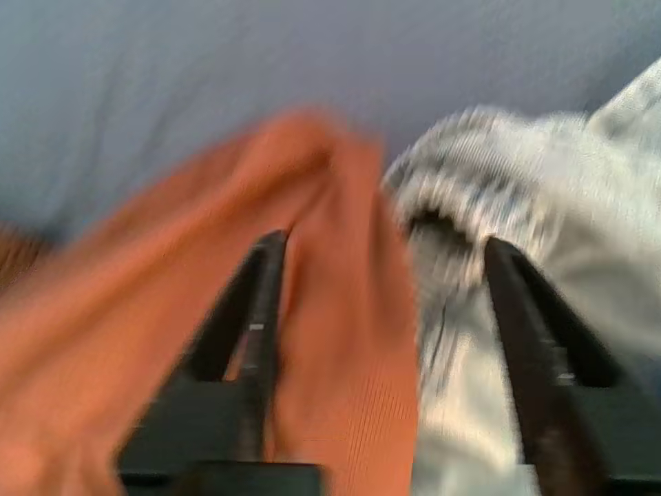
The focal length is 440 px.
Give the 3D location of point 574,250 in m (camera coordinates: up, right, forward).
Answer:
(-0.001, 0.105, 0.185)

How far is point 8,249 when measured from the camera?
0.259 metres

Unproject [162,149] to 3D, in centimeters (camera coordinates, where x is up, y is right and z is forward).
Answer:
(5.6, -9.7, 25.9)

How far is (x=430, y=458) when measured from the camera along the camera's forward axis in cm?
20.4

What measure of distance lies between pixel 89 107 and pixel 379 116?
0.166m

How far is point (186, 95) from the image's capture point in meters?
0.252

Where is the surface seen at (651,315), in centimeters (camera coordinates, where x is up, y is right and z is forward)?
(-2.6, 12.6, 16.6)

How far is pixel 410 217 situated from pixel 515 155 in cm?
4.5

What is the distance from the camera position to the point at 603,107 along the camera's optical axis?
215 millimetres

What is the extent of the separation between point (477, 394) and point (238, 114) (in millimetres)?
192

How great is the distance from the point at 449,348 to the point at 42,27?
277 millimetres

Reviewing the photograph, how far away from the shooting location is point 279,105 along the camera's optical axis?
0.815 ft

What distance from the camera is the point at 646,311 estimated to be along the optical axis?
0.168 meters

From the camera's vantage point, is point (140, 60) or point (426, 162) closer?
point (426, 162)

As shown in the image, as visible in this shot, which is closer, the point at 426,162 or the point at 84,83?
the point at 426,162

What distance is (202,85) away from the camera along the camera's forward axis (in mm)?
250

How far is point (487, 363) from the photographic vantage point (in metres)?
0.195

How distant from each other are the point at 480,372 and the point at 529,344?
0.397ft

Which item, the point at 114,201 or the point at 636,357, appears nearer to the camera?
the point at 636,357

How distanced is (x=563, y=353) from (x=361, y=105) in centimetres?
19.5

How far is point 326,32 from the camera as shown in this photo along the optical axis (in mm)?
239
